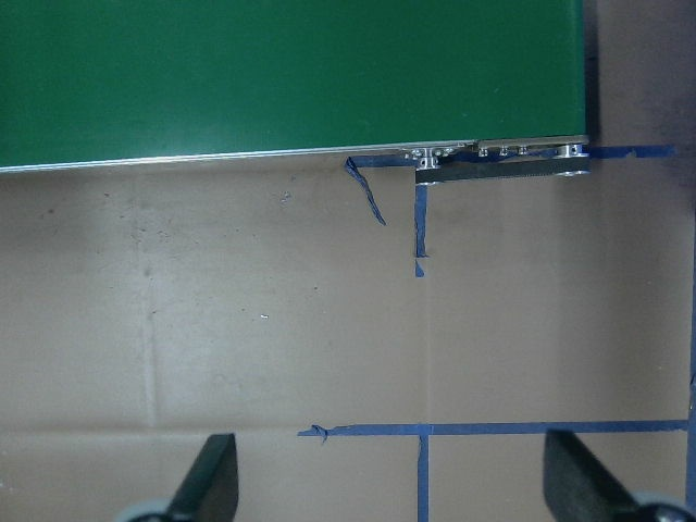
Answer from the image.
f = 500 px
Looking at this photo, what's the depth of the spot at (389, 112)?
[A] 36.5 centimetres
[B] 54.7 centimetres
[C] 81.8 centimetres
[A]

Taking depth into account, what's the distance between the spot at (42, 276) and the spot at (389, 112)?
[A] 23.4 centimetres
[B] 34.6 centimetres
[B]

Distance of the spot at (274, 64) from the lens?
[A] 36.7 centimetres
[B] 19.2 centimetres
[A]

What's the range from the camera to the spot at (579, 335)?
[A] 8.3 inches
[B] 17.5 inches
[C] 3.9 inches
[B]

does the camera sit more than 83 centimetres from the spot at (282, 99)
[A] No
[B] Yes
[A]

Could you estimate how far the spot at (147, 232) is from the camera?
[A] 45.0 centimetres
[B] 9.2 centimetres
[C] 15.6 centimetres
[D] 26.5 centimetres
[A]

